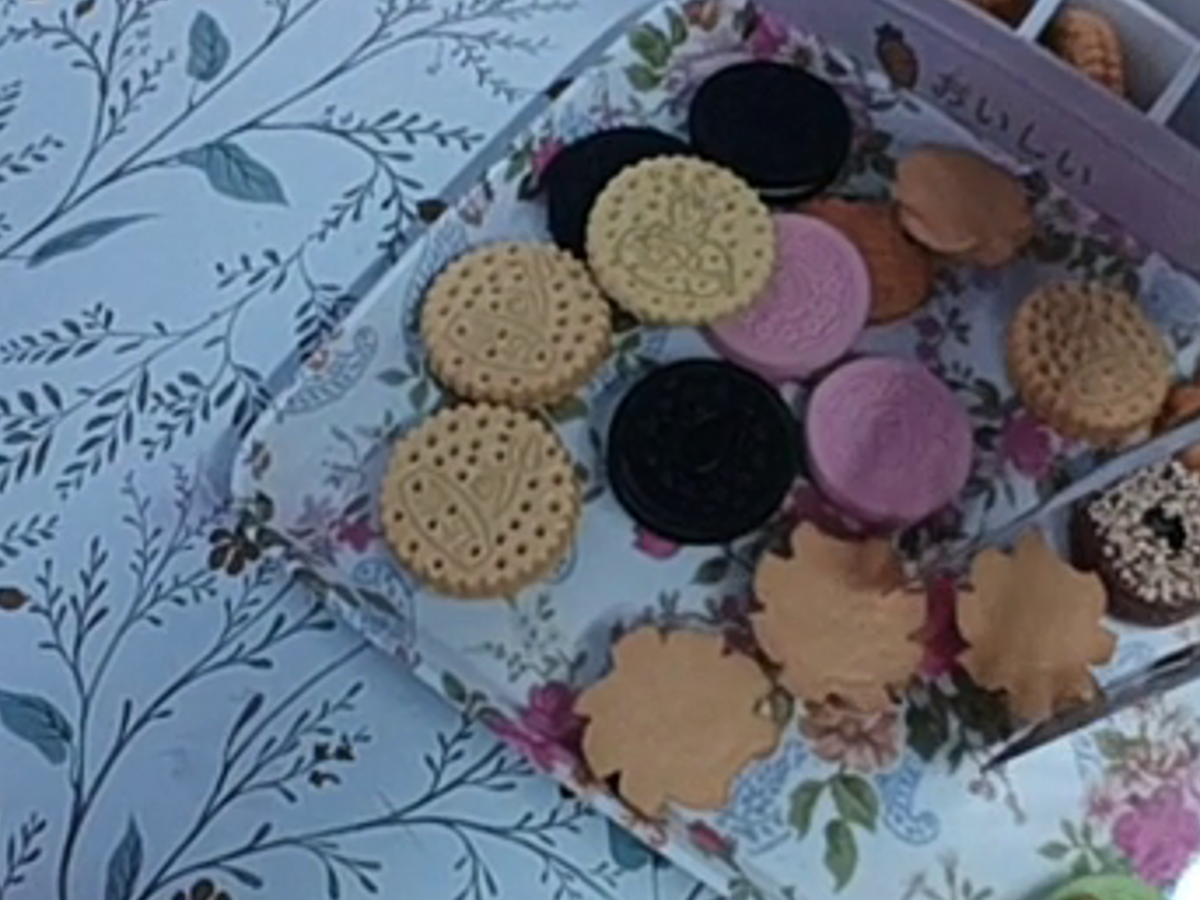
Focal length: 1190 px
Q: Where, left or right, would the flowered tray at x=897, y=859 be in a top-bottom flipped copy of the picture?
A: right
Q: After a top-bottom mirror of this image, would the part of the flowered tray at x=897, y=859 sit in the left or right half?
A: right
